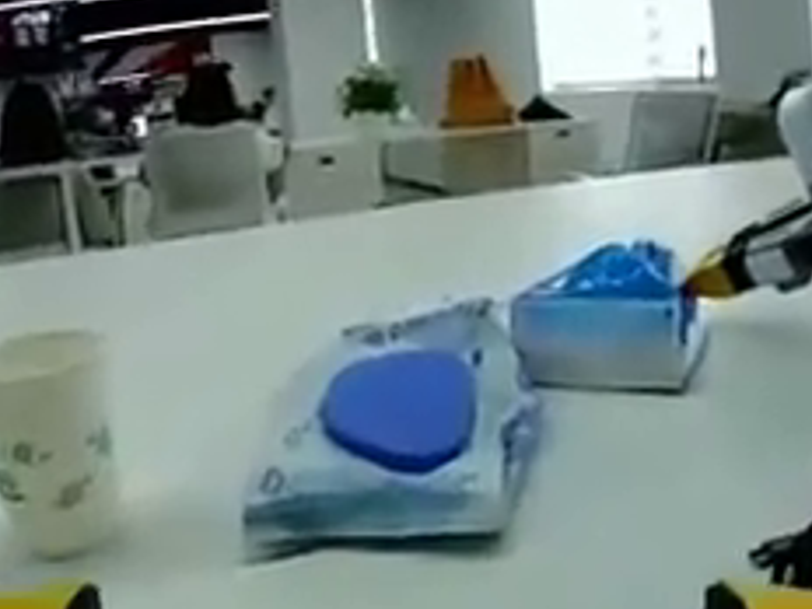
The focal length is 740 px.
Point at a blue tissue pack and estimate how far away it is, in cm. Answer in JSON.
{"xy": [610, 323], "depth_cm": 40.7}
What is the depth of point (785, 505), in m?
0.267
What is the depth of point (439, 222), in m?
0.990
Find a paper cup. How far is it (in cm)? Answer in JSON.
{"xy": [33, 407], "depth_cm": 25.5}
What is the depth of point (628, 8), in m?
3.780
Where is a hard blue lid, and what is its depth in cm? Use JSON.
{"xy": [400, 407], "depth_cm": 36.4}
